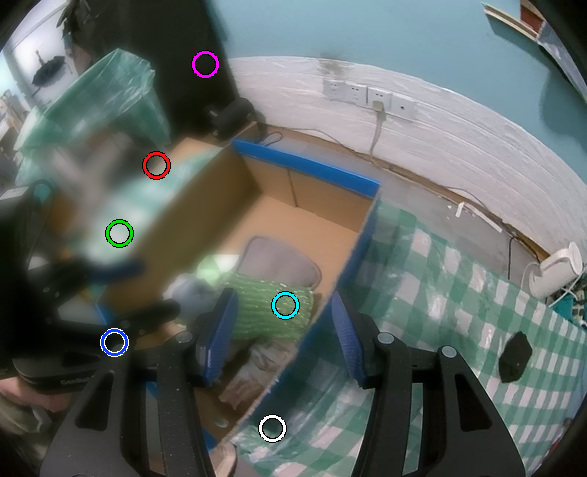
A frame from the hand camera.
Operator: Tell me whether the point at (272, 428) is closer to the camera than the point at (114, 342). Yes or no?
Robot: No.
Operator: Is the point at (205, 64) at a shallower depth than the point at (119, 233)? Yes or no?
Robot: No.
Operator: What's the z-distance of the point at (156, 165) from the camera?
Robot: Close to 1116 millimetres.
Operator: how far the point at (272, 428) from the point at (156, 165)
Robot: Straight line: 1336 millimetres.
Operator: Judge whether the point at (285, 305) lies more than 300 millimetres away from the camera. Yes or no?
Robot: No.
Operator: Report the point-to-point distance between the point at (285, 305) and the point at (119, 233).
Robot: ~432 millimetres
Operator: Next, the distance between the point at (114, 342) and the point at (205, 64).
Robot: 1072 millimetres
